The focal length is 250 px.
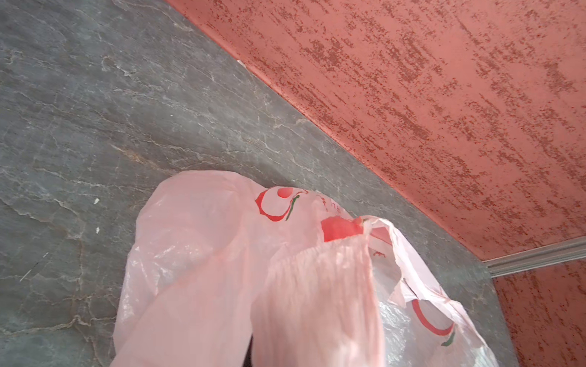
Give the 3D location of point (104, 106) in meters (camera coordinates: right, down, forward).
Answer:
(-0.230, -0.088, 0.285)

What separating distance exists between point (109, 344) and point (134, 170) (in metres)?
0.16

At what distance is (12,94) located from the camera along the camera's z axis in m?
0.23

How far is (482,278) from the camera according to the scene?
711mm

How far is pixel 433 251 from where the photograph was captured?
61.8 cm

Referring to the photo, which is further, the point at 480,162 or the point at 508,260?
the point at 508,260

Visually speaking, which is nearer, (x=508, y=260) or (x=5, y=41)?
(x=5, y=41)

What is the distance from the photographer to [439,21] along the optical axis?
16.58 inches

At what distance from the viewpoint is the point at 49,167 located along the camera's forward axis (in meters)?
0.22

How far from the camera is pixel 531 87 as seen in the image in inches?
18.32

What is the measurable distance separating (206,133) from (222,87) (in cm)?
11.1

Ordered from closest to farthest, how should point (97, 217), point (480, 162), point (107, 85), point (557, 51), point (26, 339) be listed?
point (26, 339), point (97, 217), point (107, 85), point (557, 51), point (480, 162)

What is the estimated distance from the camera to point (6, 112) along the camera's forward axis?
22.1 centimetres

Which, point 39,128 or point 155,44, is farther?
point 155,44

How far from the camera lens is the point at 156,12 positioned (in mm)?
416

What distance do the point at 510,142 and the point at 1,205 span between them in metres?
0.77

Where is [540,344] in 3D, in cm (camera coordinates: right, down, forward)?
(59.2, 36.1, 66.2)

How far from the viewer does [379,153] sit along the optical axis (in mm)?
614

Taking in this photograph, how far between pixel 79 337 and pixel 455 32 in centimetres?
60.1

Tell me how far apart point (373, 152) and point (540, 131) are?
291 mm

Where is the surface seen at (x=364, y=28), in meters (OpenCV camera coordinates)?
(0.121, -0.250, 0.444)

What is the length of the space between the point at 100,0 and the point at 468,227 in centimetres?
92.5

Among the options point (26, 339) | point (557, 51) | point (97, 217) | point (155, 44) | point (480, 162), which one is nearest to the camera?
point (26, 339)
